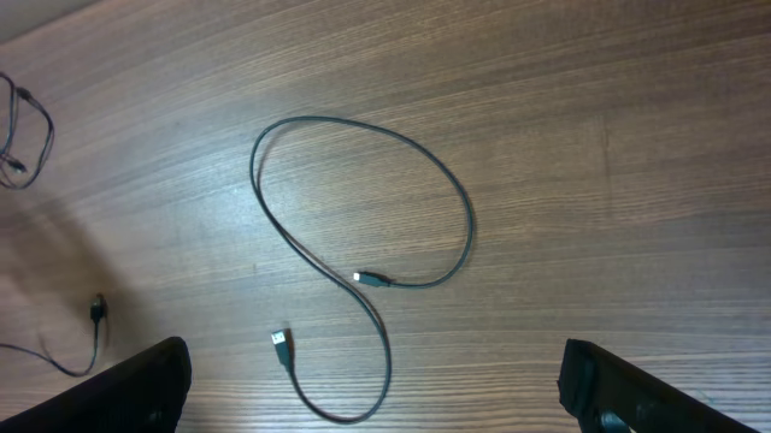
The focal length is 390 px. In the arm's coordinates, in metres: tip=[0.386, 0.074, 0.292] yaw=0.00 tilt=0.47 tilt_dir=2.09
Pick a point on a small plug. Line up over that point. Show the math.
Small plug: at (368, 278)
Where the gripper would land: (459, 244)
Gap right in the image ~ -0.094 m
Gap up in the image ~ -0.038 m
Image right, in the arm's axes = (cos(yaw), sin(yaw)) = (cos(0.00), sin(0.00)) = (1.000, 0.000)
Image up, in the arm's axes = (-sin(yaw), cos(yaw)) = (0.000, 1.000)
Move = gap right * image right + gap up * image up = -0.094 * (1.000, 0.000) + (-0.038) * (0.000, 1.000) = (-0.094, -0.038) m
New position = tip + move = (0.386, 0.074) + (-0.094, -0.038) = (0.292, 0.036) m
Length of the move = sqrt((-0.094)**2 + (-0.038)**2) = 0.101 m
Lined up to begin with (within 0.02 m)? 0.101 >= 0.02, so no
